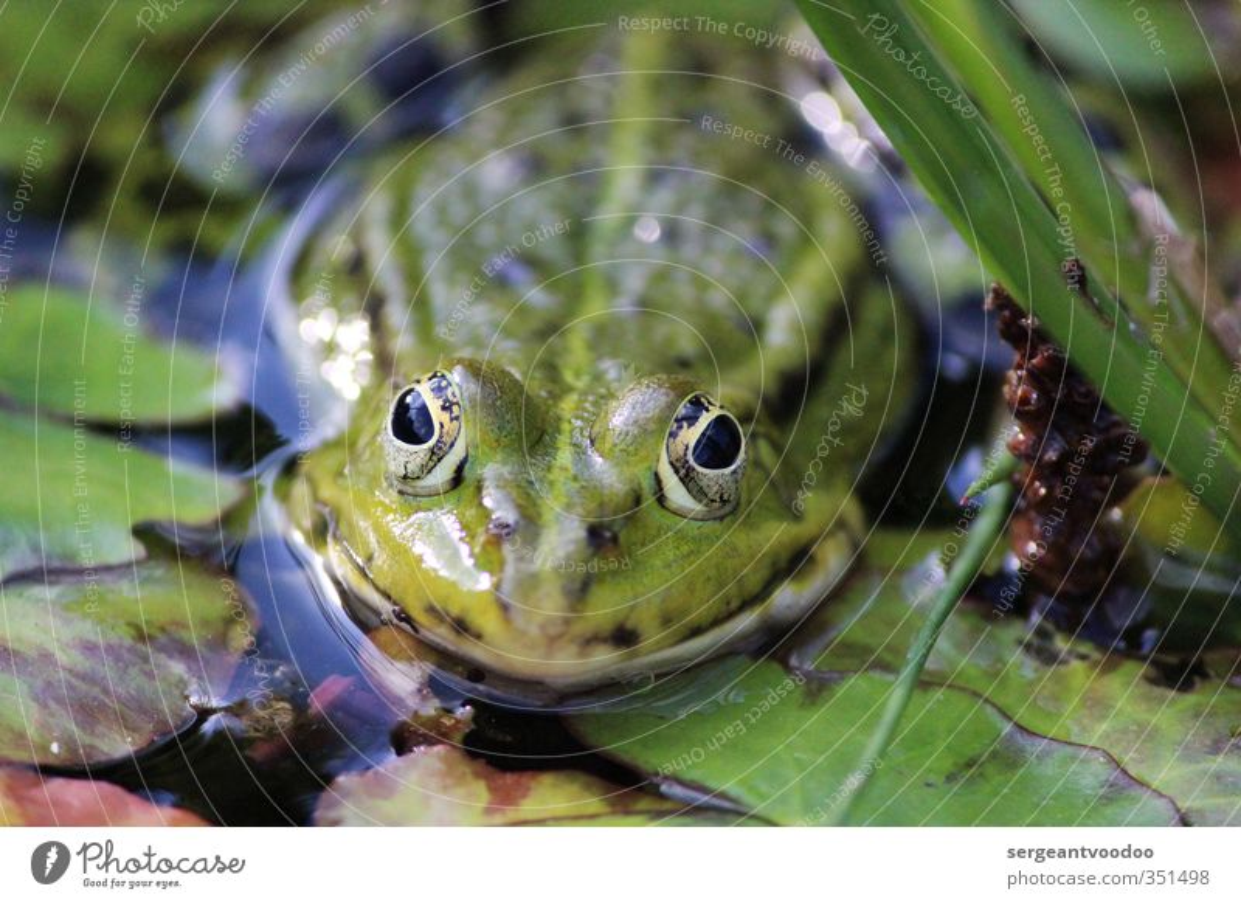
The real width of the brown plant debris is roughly 0.3 inches.
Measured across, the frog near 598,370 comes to 1.7 inches.
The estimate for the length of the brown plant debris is 0.8 inches.
